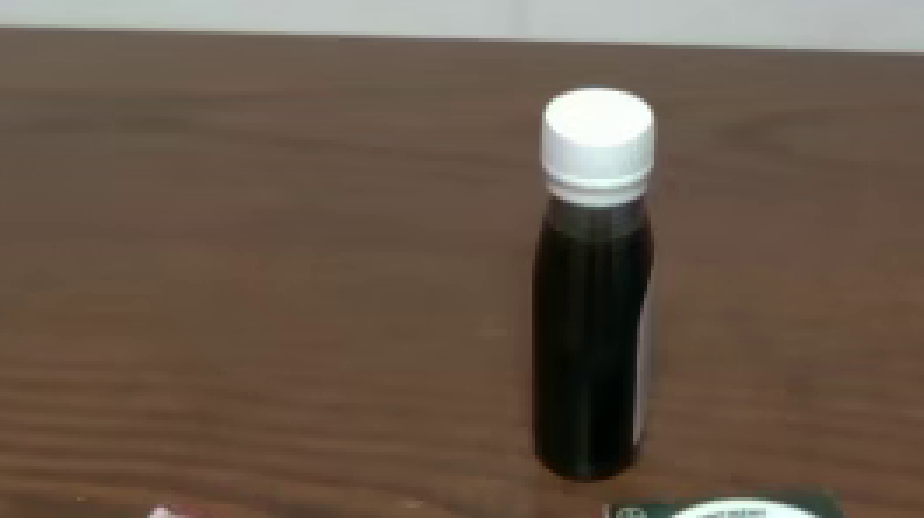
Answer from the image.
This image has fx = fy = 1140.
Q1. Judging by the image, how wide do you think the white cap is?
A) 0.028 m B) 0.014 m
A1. A

